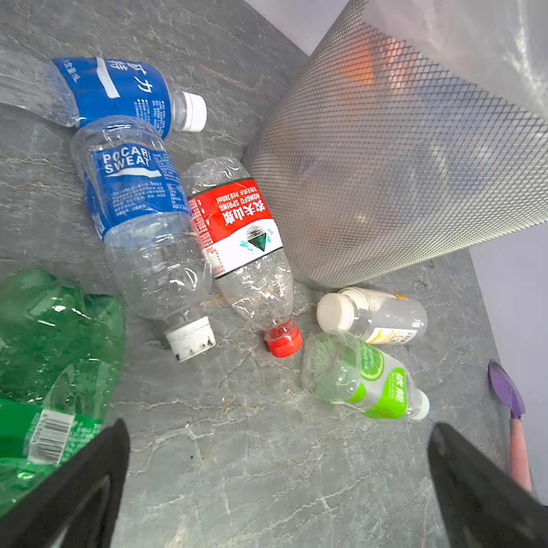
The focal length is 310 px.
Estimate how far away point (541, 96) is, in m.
0.142
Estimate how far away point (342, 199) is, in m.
0.257
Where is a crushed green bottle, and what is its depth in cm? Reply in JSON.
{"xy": [4, 408], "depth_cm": 15.8}
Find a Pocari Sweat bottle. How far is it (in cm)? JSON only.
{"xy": [138, 202], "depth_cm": 20.1}
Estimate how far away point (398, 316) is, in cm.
34.6
